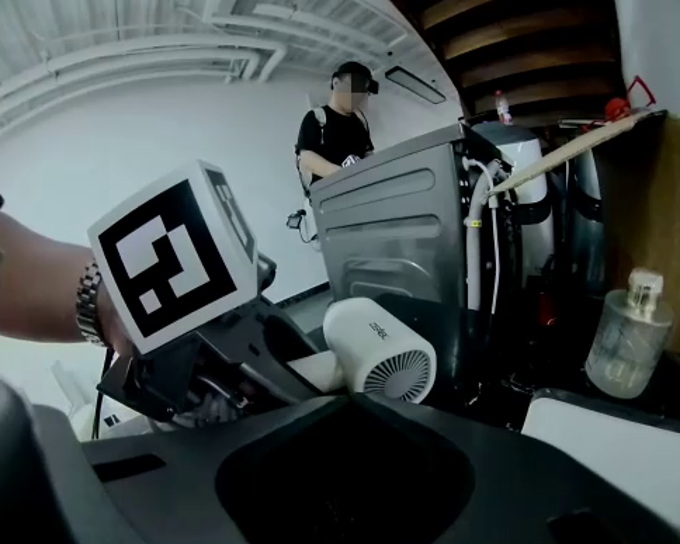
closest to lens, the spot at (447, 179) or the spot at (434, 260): The spot at (447, 179)
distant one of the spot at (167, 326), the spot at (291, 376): The spot at (291, 376)
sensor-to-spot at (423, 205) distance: 0.413 m
